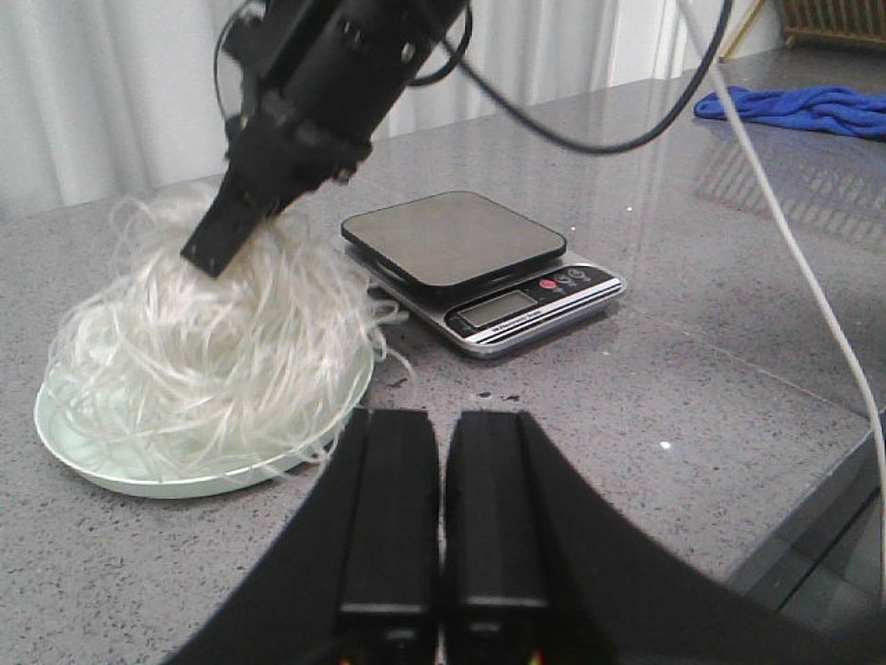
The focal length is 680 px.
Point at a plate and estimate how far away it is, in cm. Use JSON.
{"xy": [139, 484], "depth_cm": 31.5}
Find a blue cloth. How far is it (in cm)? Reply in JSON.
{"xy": [803, 110], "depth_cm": 92.5}
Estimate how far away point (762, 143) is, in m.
0.86
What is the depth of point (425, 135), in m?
0.89
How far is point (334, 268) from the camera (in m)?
0.37
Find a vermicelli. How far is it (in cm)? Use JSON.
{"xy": [209, 348], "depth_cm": 32.9}
